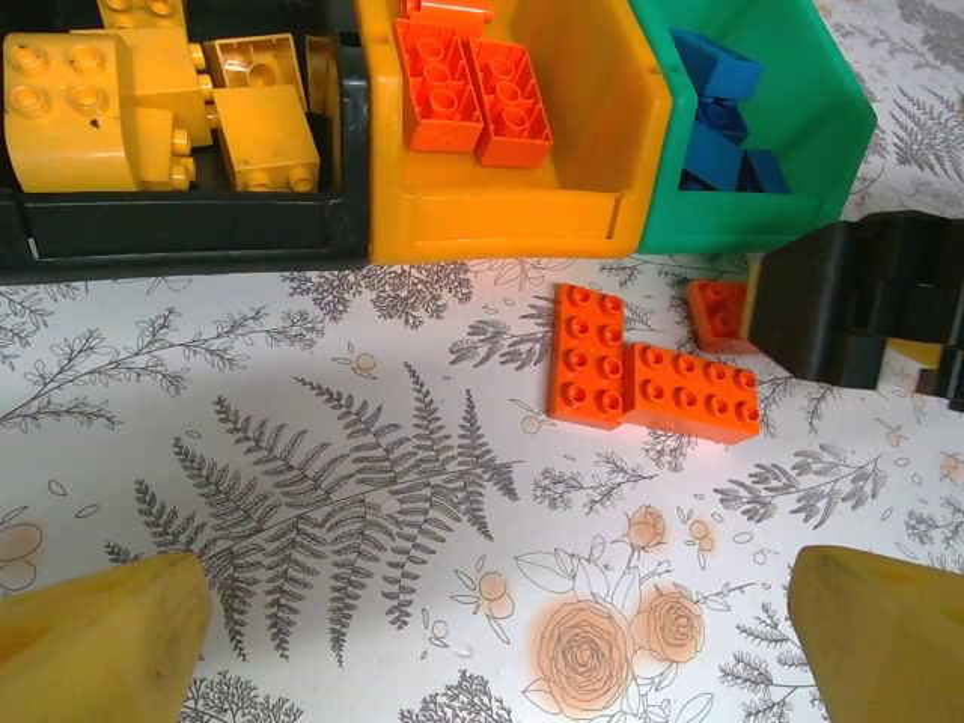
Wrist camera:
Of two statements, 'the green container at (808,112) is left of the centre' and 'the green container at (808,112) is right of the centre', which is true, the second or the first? The second.
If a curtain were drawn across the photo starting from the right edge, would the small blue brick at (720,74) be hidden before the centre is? Yes.
